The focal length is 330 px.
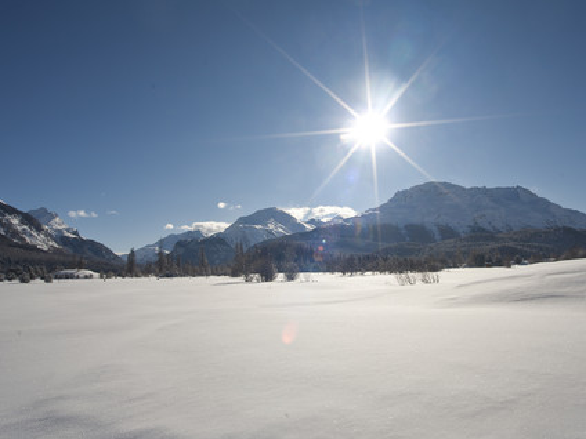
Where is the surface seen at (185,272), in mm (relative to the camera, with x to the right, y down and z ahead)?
(-23283, 12074, 78613)

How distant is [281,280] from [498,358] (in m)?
33.6

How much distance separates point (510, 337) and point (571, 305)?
320cm

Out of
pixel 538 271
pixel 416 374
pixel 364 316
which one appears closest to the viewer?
pixel 416 374

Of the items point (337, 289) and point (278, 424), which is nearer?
point (278, 424)

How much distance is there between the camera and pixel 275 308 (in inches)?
423

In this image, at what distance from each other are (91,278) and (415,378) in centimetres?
7011

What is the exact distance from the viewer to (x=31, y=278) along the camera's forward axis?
52.3m

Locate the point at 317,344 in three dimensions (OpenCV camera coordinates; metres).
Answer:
(0.41, 1.94, 5.14)

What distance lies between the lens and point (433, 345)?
4.39 meters

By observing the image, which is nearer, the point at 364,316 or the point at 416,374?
the point at 416,374

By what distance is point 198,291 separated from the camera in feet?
74.6

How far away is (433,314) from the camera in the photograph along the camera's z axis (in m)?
7.06

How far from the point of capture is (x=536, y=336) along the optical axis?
168 inches

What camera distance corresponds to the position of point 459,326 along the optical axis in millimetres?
5428

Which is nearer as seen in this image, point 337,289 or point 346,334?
point 346,334

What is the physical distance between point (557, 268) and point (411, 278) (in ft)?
37.5

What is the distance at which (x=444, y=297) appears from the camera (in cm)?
964

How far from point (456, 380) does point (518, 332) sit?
7.71 ft

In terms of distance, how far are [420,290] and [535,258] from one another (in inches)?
1797

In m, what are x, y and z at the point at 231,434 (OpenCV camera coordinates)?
(-0.43, 1.59, 2.57)

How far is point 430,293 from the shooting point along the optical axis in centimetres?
1137

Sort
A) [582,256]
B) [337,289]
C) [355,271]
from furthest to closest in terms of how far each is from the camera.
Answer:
[355,271]
[582,256]
[337,289]
